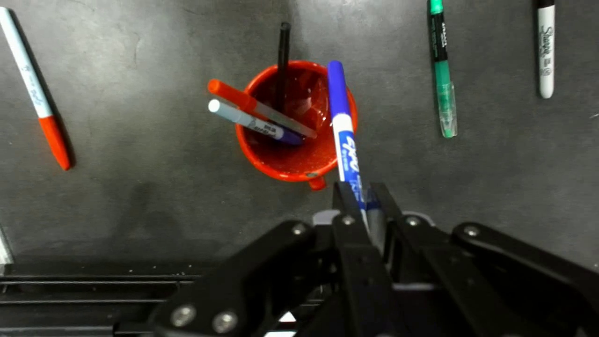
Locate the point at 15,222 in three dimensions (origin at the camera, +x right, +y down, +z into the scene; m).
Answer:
(-0.292, 0.054, 0.353)

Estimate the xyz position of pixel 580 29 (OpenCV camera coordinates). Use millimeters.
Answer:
(268, -134, 328)

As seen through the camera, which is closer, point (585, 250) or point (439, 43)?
point (439, 43)

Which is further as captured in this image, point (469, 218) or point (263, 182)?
point (469, 218)

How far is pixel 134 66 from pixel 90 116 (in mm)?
66

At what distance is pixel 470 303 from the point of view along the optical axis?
0.078m

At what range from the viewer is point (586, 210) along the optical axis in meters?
0.399

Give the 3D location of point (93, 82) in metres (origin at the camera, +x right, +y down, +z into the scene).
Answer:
(-0.188, -0.079, 0.313)

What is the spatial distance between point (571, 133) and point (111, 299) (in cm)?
50.8

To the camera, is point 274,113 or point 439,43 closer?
point 274,113

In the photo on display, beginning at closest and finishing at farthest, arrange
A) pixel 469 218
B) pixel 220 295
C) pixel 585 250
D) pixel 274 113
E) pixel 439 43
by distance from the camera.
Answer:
1. pixel 220 295
2. pixel 274 113
3. pixel 439 43
4. pixel 469 218
5. pixel 585 250

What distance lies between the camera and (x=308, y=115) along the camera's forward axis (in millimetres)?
331

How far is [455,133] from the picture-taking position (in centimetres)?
34.7

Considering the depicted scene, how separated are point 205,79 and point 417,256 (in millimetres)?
271

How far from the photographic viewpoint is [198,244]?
1.233ft

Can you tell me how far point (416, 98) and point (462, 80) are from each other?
0.047 metres

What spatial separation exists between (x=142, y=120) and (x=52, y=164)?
0.335 feet

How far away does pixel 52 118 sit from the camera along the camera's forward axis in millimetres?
315

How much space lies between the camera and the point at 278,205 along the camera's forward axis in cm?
36.7

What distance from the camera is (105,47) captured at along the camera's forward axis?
30.4cm

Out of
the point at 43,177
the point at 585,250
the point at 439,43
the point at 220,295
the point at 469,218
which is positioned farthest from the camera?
the point at 585,250

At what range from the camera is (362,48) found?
0.319 meters

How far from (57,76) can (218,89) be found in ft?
0.652
